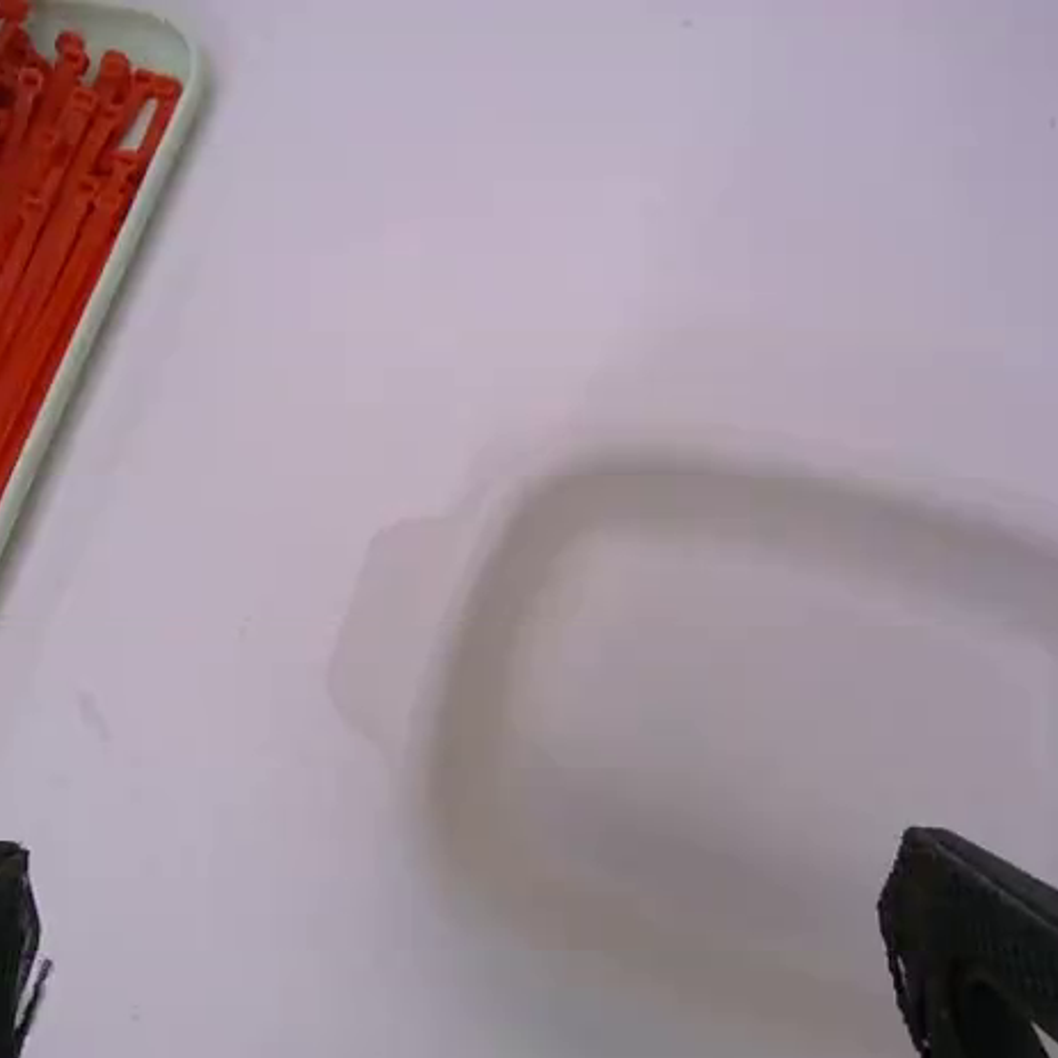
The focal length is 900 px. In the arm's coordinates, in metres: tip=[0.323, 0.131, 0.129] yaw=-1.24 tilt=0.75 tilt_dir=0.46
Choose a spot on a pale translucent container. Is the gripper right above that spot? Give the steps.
Pale translucent container: pixel (755, 709)
Going straight down, the gripper lands at: (541, 852)
Gap right in the picture ~ 0.062 m
Gap up in the picture ~ 0.038 m
Picture right, in the arm's axes = (cos(yaw), sin(yaw)) = (cos(-1.24), sin(-1.24)) = (0.325, -0.946)
Picture up, in the arm's axes = (-sin(yaw), cos(yaw)) = (0.946, 0.325)
Move = gap right * picture right + gap up * picture up = 0.062 * (0.325, -0.946) + 0.038 * (0.946, 0.325) = (0.056, -0.046) m
Goal = tip + move = (0.323, 0.131) + (0.056, -0.046) = (0.379, 0.085) m
Length of the move = sqrt(0.056**2 + (-0.046)**2) = 0.072 m
Lined up (within 0.02 m)? 0.072 >= 0.02, so no
